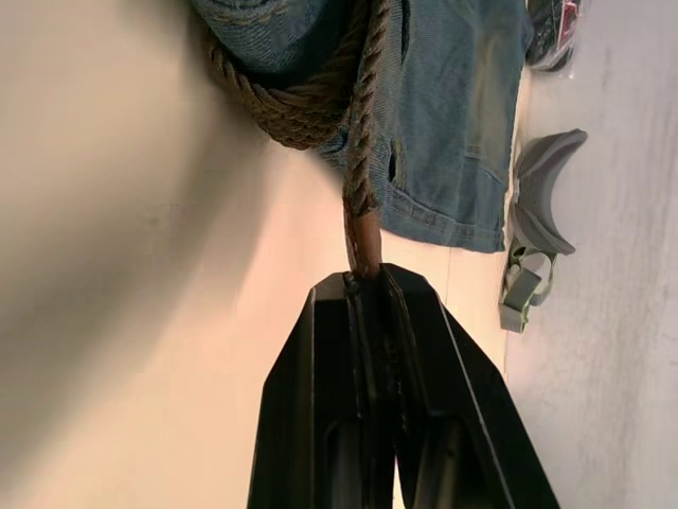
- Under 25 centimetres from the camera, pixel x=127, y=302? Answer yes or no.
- Yes.
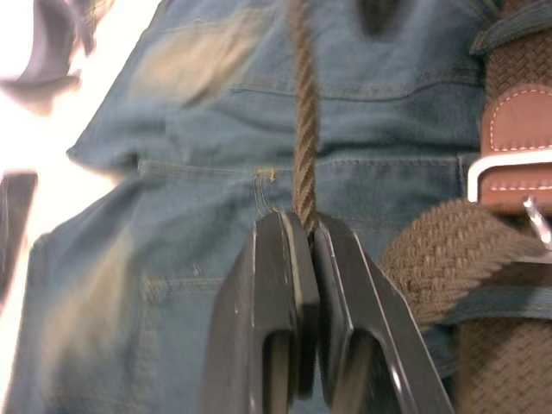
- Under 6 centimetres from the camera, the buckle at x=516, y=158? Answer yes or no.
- No.
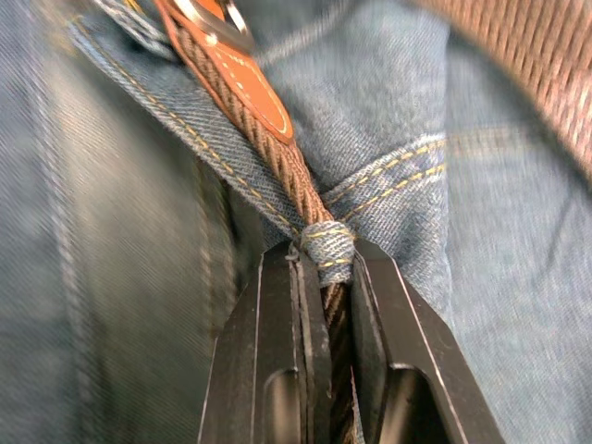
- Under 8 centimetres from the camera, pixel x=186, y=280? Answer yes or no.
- No.
